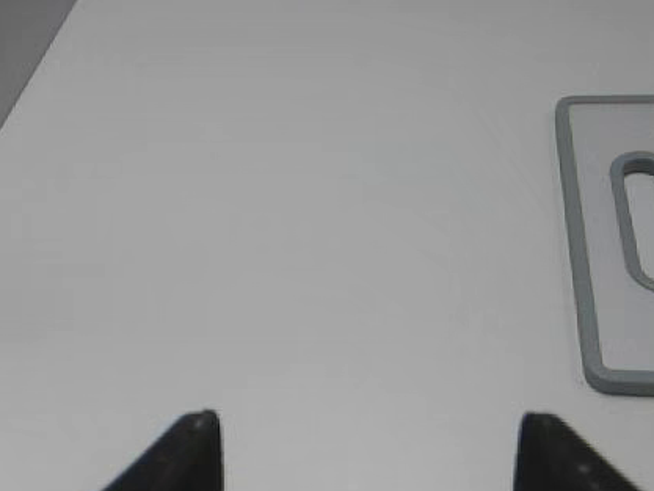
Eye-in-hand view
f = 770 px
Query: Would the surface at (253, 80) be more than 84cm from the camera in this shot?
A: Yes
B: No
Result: B
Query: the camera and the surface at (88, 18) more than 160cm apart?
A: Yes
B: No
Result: B
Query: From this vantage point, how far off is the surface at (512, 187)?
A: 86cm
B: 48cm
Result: B
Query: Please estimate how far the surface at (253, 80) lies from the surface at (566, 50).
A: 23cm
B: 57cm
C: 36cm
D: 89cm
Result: A
